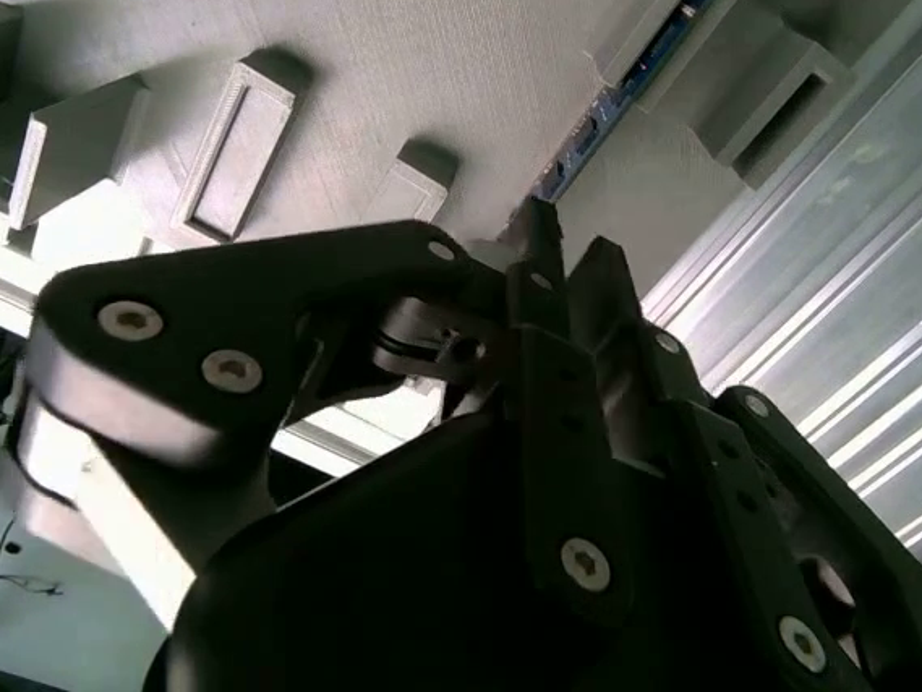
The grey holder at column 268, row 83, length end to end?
About 5.9 cm.
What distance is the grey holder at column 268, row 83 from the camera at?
About 16.7 cm.
